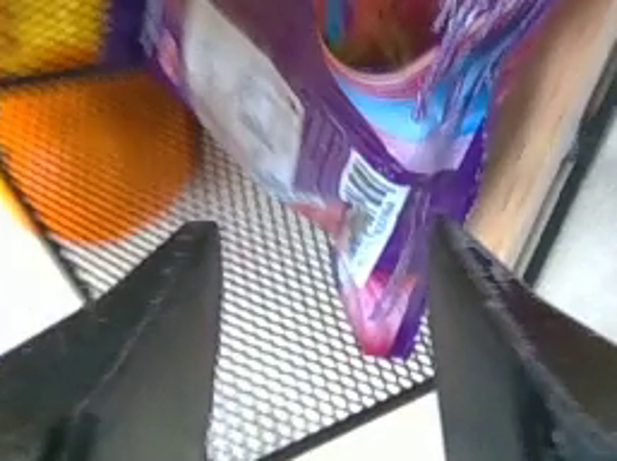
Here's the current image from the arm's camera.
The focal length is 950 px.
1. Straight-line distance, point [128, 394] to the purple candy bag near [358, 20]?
Estimated: 5.4 inches.
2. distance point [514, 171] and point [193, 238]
Looks like 4.4 inches.
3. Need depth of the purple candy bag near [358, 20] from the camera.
Roughly 8.2 inches from the viewpoint.
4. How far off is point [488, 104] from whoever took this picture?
I'd say 8.2 inches.
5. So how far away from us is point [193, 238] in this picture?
Somewhere near 5.3 inches.
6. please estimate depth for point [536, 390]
About 3.3 inches from the camera.
